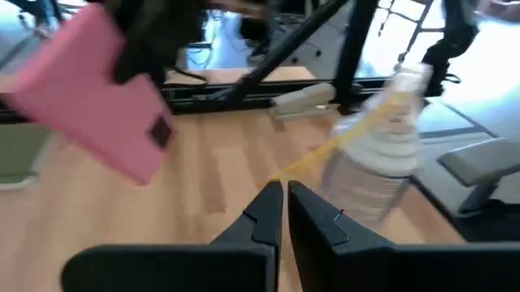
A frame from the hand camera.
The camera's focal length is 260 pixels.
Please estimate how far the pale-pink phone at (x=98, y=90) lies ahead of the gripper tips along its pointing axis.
7.2 centimetres ahead.
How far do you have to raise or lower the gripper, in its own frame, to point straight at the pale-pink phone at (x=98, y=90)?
Shift 3.3 centimetres up.
